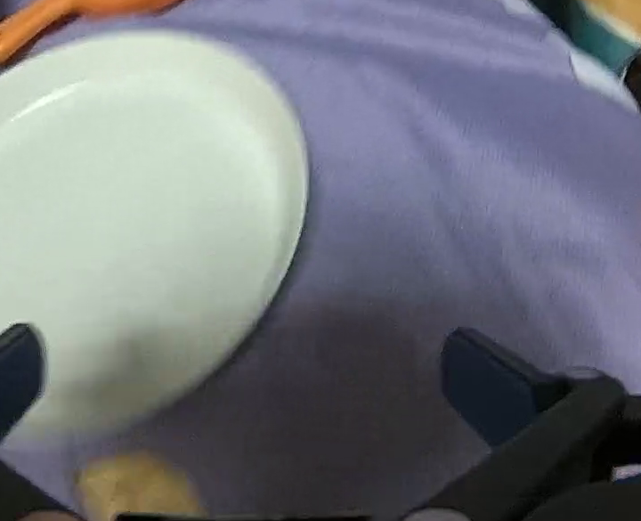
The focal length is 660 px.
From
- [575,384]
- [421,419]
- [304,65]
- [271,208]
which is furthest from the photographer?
[304,65]

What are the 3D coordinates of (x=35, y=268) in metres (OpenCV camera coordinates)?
(-0.112, 0.005, 0.245)

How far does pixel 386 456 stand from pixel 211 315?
78 mm

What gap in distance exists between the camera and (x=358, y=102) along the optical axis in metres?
0.266

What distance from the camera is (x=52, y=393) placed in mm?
218

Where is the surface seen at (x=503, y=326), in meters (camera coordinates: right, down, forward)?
(0.061, 0.023, 0.215)

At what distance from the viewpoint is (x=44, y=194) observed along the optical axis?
26.3 centimetres

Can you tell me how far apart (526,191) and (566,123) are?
4.2cm

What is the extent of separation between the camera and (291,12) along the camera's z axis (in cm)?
30.0

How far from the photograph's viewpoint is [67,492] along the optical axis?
199 millimetres

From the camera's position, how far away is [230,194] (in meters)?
0.252

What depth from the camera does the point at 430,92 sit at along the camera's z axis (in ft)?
0.868

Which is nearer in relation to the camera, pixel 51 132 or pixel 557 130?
pixel 557 130

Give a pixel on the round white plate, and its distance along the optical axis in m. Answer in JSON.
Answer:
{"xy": [92, 237], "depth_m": 0.250}

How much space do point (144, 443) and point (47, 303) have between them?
71mm

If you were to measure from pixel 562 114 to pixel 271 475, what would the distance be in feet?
0.593

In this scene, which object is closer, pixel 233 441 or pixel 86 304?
pixel 233 441

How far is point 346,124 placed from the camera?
0.859 ft
